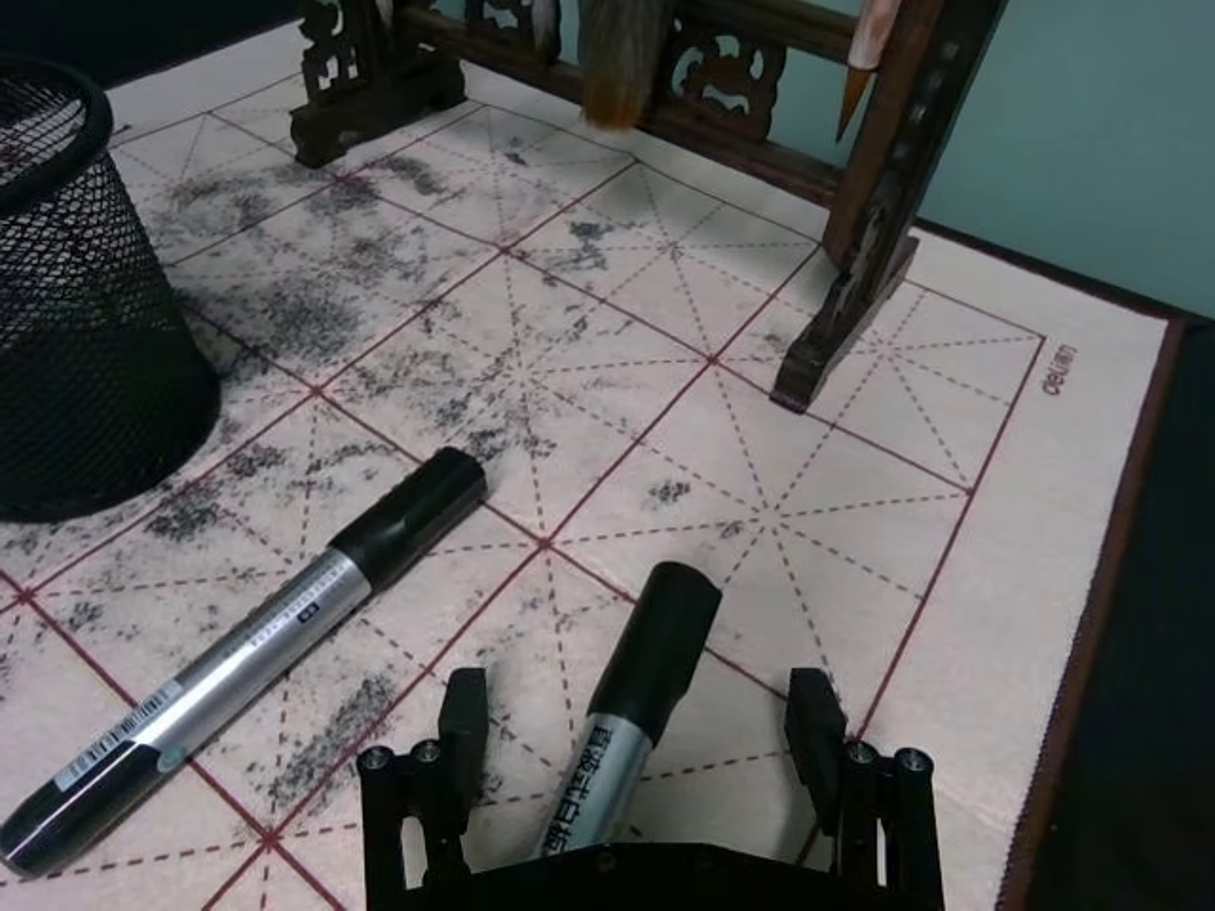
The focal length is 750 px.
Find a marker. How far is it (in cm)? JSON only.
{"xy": [145, 748], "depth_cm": 16.6}
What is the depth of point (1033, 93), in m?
0.307
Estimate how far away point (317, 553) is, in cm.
21.7
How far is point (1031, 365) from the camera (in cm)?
28.7
